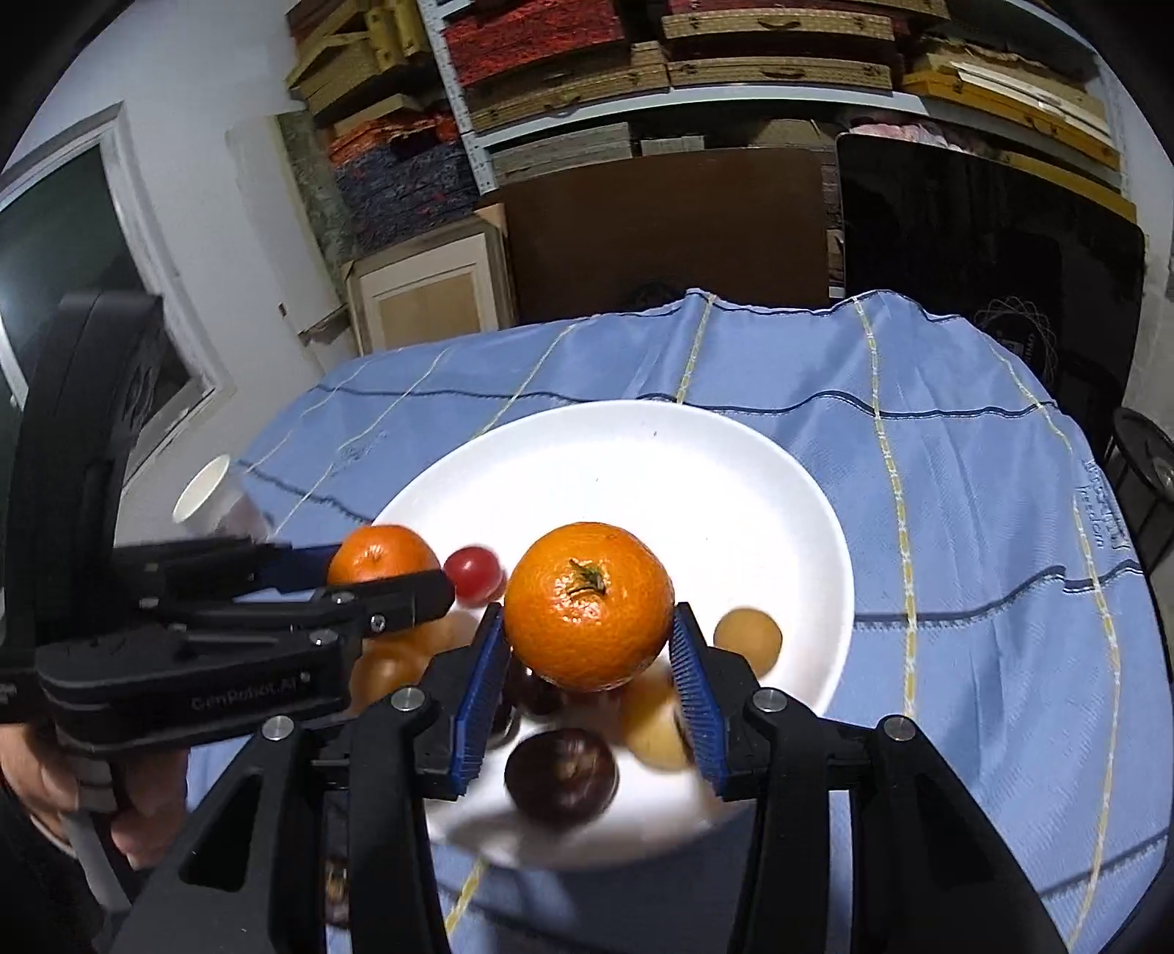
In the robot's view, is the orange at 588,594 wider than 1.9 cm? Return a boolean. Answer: True
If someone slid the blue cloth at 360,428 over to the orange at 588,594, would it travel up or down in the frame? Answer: down
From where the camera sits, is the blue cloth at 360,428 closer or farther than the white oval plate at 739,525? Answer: farther
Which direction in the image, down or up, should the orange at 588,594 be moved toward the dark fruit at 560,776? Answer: down
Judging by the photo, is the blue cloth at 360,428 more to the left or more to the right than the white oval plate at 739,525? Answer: left
